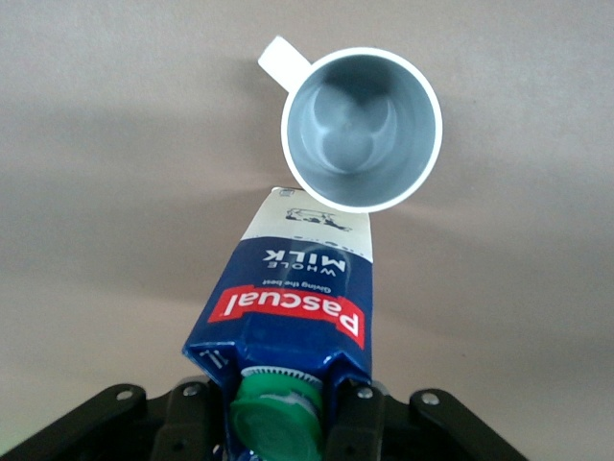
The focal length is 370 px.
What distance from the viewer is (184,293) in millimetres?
331

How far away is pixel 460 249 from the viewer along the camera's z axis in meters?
0.307

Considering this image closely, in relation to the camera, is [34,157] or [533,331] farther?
[533,331]

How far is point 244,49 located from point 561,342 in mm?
364

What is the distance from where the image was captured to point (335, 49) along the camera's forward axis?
0.263 metres

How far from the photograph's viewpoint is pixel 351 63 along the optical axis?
0.682 feet

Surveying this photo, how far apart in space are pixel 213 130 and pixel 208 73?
0.040m

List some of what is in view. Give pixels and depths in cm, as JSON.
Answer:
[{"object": "milk", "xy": [289, 299], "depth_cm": 13.7}]

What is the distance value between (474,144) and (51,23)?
32.0 centimetres

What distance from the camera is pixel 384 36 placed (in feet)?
0.847

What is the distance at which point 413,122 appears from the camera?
0.229 meters

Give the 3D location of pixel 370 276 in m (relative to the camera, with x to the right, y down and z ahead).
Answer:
(0.028, 0.019, 0.170)

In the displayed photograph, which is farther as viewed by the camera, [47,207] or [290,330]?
[47,207]

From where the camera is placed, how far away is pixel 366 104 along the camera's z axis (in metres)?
0.270

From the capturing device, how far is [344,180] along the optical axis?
0.874ft

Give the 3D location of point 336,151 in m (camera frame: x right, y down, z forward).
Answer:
(0.020, -0.063, 0.283)

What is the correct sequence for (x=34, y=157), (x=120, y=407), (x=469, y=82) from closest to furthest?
(x=120, y=407), (x=469, y=82), (x=34, y=157)

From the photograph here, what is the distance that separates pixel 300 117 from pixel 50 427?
218mm
